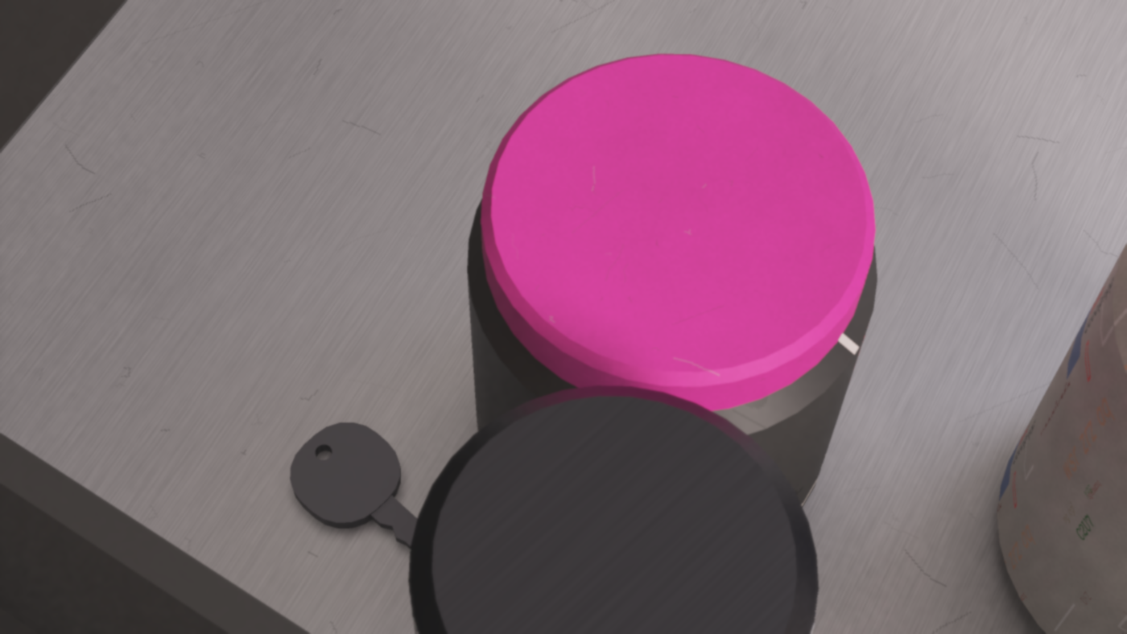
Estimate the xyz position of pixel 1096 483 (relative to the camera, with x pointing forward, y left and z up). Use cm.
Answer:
(35.5, -10.4, -3.2)

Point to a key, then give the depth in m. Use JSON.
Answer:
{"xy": [352, 480], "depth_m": 0.424}

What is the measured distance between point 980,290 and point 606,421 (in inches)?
7.25

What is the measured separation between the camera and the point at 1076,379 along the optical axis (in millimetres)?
358

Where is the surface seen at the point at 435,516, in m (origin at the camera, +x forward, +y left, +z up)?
(0.294, 0.021, -0.032)

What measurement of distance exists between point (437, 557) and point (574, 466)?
2.7cm

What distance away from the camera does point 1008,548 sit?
1.347ft

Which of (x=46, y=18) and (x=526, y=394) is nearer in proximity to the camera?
(x=526, y=394)

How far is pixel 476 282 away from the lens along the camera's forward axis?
0.364m

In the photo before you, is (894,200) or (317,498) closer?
(317,498)

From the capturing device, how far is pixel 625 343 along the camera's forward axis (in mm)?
336

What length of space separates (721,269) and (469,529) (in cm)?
8.1

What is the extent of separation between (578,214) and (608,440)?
0.064 meters

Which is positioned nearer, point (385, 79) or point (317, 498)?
point (317, 498)

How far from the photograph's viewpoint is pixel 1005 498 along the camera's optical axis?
0.413 m

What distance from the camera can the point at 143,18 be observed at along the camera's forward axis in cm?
49.4

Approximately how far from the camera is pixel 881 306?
0.453 meters

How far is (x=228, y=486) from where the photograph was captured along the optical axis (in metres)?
0.427
